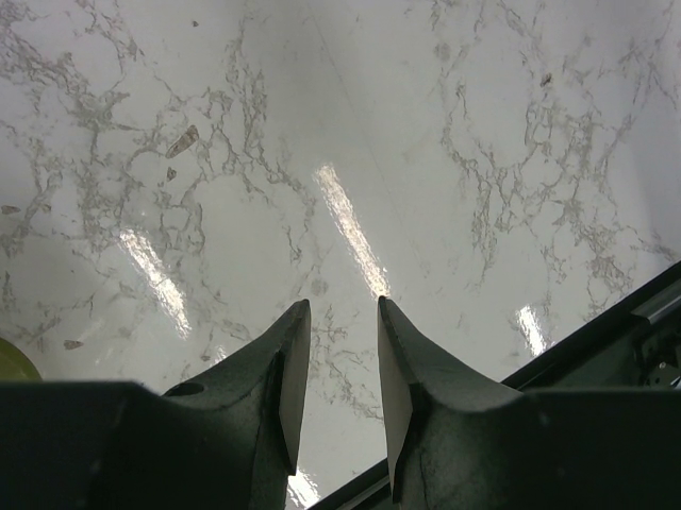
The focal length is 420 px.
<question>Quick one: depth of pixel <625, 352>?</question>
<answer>The camera is 422 mm from pixel <625, 352>.</answer>
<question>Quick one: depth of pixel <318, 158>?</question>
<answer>The camera is 291 mm from pixel <318, 158>.</answer>
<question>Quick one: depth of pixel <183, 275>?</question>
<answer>The camera is 279 mm from pixel <183, 275>.</answer>
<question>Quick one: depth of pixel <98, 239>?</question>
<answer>The camera is 259 mm from pixel <98, 239>.</answer>
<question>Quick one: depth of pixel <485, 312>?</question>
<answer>The camera is 361 mm from pixel <485, 312>.</answer>
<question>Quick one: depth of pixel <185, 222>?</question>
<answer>The camera is 273 mm from pixel <185, 222>.</answer>
